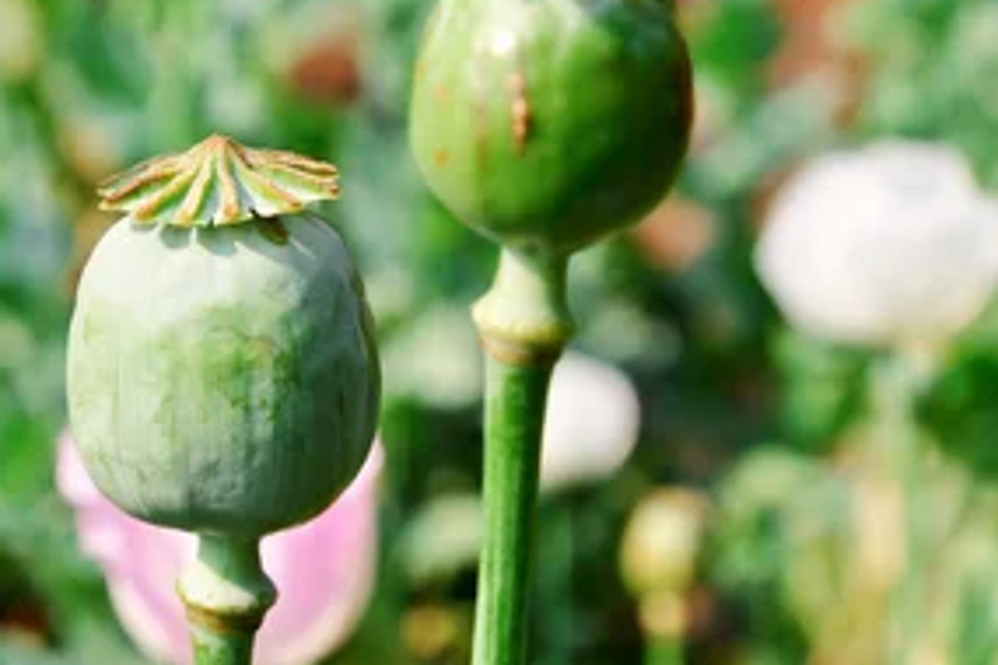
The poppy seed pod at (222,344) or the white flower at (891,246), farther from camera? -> The white flower.
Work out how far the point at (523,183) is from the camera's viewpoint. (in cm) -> Approximately 47.9 cm.
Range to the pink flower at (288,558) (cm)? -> Approximately 71.9 cm.
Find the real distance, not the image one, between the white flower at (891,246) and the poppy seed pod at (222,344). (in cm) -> Approximately 52.5 cm.
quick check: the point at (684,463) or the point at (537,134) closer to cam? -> The point at (537,134).
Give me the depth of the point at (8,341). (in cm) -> Approximately 116.9 cm.
